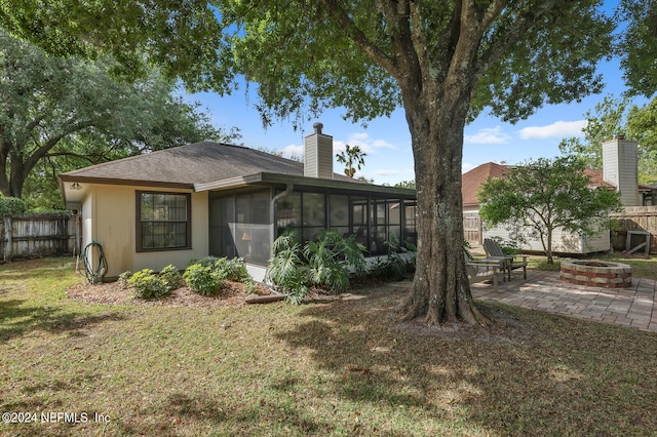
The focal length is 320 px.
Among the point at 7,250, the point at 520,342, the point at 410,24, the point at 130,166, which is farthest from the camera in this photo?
the point at 7,250

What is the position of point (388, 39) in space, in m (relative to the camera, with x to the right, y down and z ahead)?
(1.20, -3.58, 6.31)

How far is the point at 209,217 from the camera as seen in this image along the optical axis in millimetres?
8883

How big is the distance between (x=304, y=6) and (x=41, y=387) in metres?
6.35

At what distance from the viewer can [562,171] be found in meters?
8.52

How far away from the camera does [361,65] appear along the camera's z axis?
7141 millimetres

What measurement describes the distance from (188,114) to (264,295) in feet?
55.1

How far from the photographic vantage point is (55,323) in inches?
186

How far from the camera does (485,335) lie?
3.91 meters

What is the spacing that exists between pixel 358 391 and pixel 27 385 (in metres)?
3.12

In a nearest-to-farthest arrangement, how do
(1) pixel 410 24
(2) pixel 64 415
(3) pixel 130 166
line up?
(2) pixel 64 415
(1) pixel 410 24
(3) pixel 130 166

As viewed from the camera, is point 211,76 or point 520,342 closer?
point 520,342

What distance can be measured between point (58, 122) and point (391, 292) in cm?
1761

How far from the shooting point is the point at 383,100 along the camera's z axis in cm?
861

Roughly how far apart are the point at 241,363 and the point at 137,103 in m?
16.0

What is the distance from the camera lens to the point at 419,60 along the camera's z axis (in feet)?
14.6

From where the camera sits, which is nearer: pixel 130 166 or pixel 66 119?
pixel 130 166

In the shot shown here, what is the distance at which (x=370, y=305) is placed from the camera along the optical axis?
5.47 metres

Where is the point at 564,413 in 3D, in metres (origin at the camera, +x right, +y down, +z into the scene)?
(1.81, 1.50, 2.43)

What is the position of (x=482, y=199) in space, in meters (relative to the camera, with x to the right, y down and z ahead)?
(4.78, -0.59, 9.79)

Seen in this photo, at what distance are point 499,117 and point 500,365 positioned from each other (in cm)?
740

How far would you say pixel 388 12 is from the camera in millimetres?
4676
